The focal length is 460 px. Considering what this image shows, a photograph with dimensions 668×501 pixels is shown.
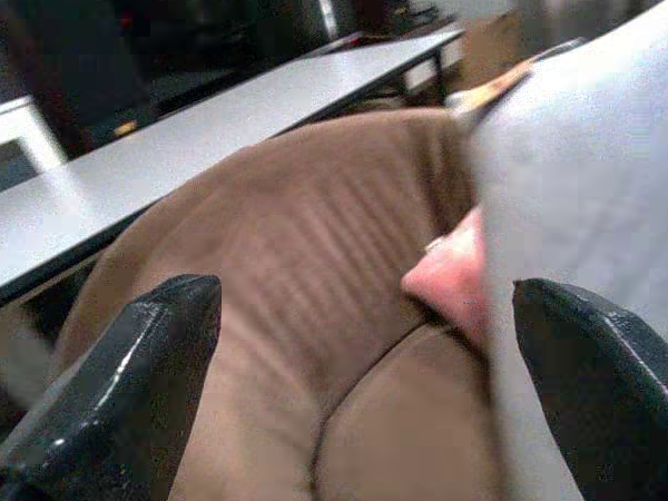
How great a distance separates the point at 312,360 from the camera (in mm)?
621

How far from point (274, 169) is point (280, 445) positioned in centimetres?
37.7

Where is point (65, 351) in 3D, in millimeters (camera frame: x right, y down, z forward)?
(-277, 104, 462)

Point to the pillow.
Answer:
(596, 173)

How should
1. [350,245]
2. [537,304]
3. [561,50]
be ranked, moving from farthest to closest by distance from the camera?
[350,245], [561,50], [537,304]

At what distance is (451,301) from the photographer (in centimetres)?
61.9

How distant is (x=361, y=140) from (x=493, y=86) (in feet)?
1.38

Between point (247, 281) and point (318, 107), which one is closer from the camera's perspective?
point (247, 281)

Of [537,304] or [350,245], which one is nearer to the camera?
[537,304]

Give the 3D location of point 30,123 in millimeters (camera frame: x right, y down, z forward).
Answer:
(-695, -292, 1027)

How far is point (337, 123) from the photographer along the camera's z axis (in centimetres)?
75.6

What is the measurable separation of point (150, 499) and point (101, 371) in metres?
0.02

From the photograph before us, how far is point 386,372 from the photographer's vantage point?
0.69 metres

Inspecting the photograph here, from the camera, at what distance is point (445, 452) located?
55.4 centimetres

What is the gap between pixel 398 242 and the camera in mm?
718

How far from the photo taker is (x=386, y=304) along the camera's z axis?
2.330 feet

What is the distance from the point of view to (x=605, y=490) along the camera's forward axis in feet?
0.23

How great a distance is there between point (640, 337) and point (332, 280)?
590mm
